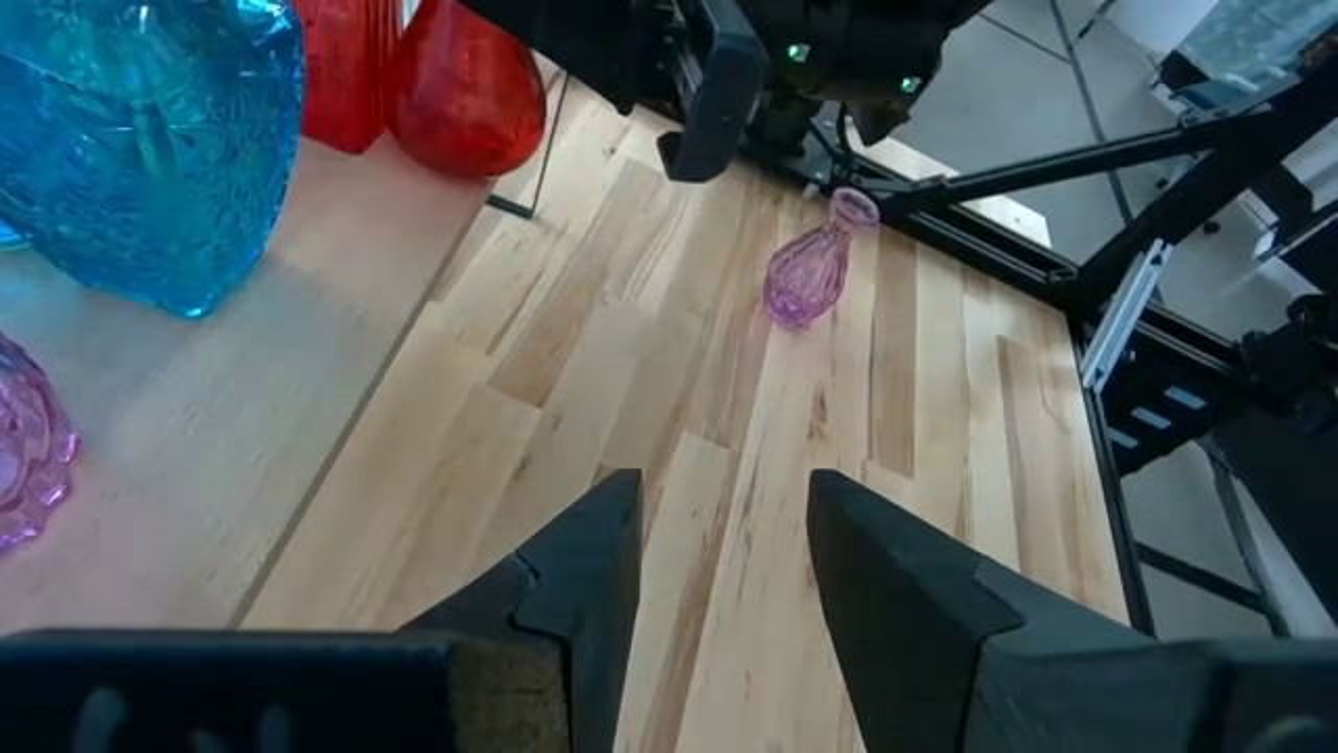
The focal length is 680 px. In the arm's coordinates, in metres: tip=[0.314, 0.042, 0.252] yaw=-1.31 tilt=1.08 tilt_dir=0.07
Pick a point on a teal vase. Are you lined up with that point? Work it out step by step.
Teal vase: pixel (151, 84)
Going straight down, the gripper lands: below the picture
Offset right in the picture ~ -0.135 m
Offset up in the picture ~ 0.104 m
Picture right, in the arm's axes = (cos(yaw), sin(yaw)) = (cos(-1.31), sin(-1.31)) = (0.258, -0.966)
Picture up, in the arm's axes = (-sin(yaw), cos(yaw)) = (0.966, 0.258)
Move = offset right * picture right + offset up * picture up = -0.135 * (0.258, -0.966) + 0.104 * (0.966, 0.258) = (0.066, 0.157) m
Target = tip + move = (0.314, 0.042) + (0.066, 0.157) = (0.380, 0.199) m
Length of the move = sqrt(0.066**2 + 0.157**2) = 0.170 m
Lined up (within 0.02 m)? 0.170 >= 0.02, so no
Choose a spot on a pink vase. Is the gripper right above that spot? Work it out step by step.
Pink vase: pixel (805, 270)
Going straight down, the gripper lands: below the picture
Offset right in the picture ~ 0.165 m
Offset up in the picture ~ 0.343 m
Picture right, in the arm's axes = (cos(yaw), sin(yaw)) = (cos(-1.31), sin(-1.31)) = (0.258, -0.966)
Picture up, in the arm's axes = (-sin(yaw), cos(yaw)) = (0.966, 0.258)
Move = offset right * picture right + offset up * picture up = 0.165 * (0.258, -0.966) + 0.343 * (0.966, 0.258) = (0.374, -0.071) m
Target = tip + move = (0.314, 0.042) + (0.374, -0.071) = (0.688, -0.029) m
Length of the move = sqrt(0.374**2 + (-0.071)**2) = 0.381 m
Lined up (within 0.02 m)? 0.381 >= 0.02, so no
